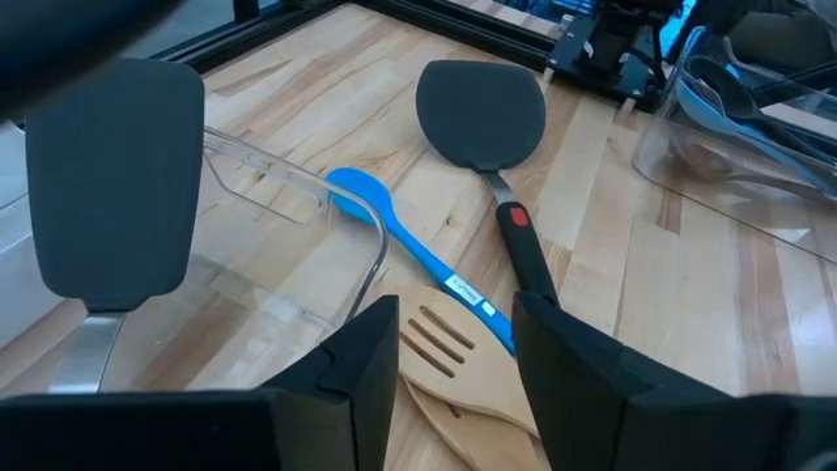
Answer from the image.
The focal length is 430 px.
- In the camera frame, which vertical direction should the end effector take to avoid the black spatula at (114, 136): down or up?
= down
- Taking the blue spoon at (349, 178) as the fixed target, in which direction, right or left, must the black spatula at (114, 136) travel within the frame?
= right
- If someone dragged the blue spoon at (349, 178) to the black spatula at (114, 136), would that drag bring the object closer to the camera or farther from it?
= closer
